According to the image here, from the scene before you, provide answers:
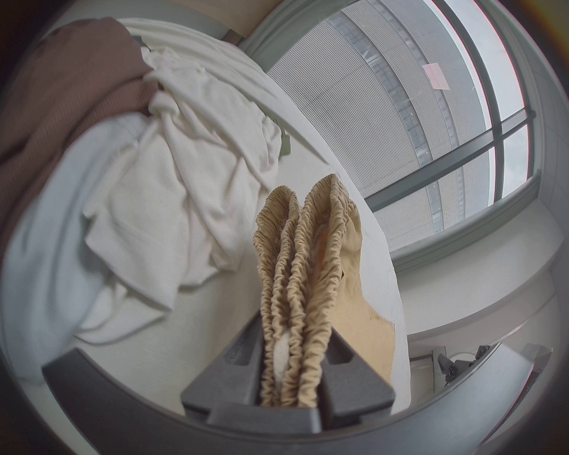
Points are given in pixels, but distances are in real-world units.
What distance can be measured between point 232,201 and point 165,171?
0.162 feet

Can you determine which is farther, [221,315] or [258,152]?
[258,152]

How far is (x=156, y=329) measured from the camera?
0.064m

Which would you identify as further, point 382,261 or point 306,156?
point 382,261

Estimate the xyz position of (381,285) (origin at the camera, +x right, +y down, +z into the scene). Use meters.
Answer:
(0.357, 0.209, 0.485)

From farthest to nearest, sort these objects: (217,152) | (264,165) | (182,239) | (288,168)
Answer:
(288,168) → (264,165) → (217,152) → (182,239)

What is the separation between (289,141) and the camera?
255mm

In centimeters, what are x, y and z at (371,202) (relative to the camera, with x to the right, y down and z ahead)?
(79.9, -23.0, 127.4)

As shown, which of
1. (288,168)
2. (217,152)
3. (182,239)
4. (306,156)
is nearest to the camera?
(182,239)

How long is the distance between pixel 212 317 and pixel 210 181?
96mm

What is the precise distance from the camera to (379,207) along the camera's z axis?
1230 millimetres

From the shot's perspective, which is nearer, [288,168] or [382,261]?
[288,168]

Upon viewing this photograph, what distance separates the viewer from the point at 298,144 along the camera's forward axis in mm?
391

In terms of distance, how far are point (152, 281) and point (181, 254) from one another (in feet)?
0.075

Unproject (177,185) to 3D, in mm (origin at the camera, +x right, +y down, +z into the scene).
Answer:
(-63, -25, 78)

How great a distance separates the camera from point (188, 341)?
75 millimetres

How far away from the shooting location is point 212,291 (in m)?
0.102

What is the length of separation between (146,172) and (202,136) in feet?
0.164

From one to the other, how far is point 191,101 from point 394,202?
60.16 inches

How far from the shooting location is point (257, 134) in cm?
14.6

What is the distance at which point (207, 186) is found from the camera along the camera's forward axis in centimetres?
9.3

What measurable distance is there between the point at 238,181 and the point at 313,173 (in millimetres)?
298

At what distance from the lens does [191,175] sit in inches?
3.34
